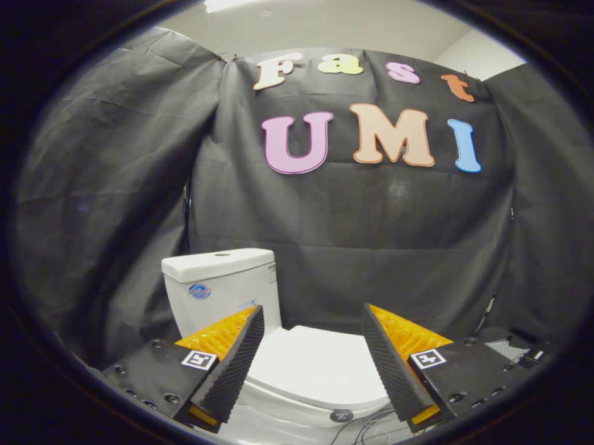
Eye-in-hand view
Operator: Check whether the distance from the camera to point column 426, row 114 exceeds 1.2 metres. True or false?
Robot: False
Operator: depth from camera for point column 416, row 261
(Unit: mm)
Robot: Close to 703 millimetres.
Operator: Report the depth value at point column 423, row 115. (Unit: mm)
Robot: 627 millimetres or so.
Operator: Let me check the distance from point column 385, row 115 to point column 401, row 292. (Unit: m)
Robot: About 0.840 metres.
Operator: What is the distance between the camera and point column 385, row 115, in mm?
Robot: Approximately 654 millimetres.
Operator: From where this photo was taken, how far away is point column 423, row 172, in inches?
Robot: 25.9 inches from the camera.
